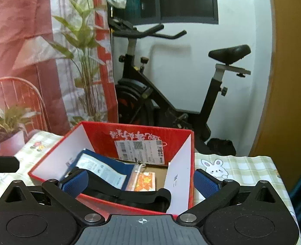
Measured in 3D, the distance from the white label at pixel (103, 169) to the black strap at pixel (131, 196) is 11.9 cm.
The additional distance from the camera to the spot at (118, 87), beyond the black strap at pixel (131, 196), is 86.9 cm.
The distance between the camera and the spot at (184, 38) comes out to 108.1 cm.
